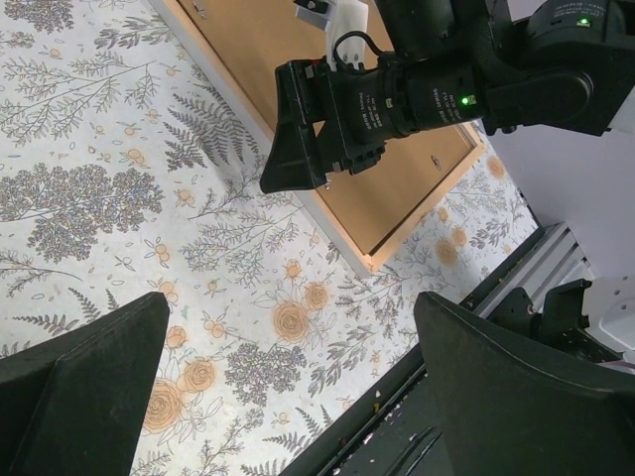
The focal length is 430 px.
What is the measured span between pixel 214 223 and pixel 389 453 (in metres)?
0.300

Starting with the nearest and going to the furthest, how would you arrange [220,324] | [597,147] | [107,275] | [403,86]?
[403,86]
[107,275]
[220,324]
[597,147]

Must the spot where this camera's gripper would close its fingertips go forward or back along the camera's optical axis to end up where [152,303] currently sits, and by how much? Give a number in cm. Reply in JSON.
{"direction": "back", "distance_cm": 1.9}

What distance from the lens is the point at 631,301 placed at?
0.411 m

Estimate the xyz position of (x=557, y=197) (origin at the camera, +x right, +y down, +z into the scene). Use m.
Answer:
(0.421, -0.071, 0.765)

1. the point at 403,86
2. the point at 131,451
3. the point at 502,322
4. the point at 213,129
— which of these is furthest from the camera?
the point at 502,322

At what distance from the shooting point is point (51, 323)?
0.323 metres

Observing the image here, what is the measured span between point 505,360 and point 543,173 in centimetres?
77.7

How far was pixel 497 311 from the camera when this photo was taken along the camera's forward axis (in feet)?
1.941

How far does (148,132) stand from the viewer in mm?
412

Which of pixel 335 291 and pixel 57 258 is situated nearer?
pixel 57 258

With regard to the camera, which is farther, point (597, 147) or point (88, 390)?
point (597, 147)

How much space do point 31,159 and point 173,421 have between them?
9.94 inches

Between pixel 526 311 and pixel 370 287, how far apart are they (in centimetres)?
27.0

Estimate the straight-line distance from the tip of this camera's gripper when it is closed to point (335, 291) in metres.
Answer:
0.327

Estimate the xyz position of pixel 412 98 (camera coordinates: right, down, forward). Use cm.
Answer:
(6.9, -10.2, 31.7)

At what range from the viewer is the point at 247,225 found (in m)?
0.439

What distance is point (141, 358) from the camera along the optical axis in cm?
12.0

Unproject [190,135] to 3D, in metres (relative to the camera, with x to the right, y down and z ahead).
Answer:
(-0.131, -0.106, 0.436)

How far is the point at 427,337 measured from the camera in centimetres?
13.8

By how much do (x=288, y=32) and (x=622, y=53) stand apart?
39.8cm

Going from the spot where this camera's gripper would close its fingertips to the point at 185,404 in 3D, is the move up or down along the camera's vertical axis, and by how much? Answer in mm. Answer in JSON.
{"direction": "down", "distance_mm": 122}

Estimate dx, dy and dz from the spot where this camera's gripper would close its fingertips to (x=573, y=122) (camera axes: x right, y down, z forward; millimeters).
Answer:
(172, -94, 128)

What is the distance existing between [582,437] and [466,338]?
0.042 metres

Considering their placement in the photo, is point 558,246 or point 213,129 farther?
point 558,246

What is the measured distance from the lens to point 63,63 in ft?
1.273

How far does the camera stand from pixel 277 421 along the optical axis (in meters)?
0.394
